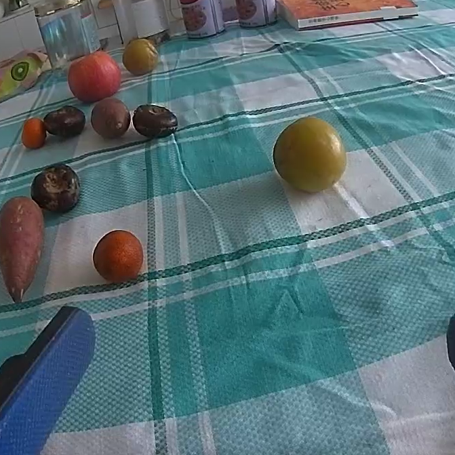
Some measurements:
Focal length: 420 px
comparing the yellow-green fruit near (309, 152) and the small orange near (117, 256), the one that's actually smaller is the small orange.
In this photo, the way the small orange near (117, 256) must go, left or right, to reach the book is right.
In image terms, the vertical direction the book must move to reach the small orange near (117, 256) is down.
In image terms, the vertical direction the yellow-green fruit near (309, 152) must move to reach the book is up.
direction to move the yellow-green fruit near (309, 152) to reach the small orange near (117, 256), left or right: left
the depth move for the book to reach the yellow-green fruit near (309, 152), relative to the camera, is closer
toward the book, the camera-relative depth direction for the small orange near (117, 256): farther
